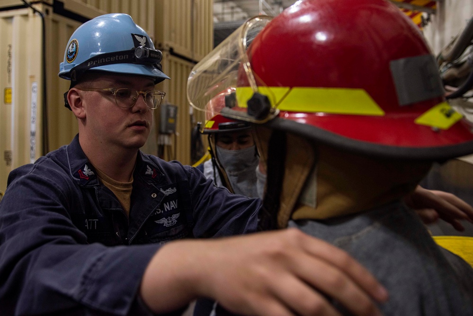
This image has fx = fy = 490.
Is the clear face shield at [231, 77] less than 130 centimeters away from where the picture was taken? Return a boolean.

True

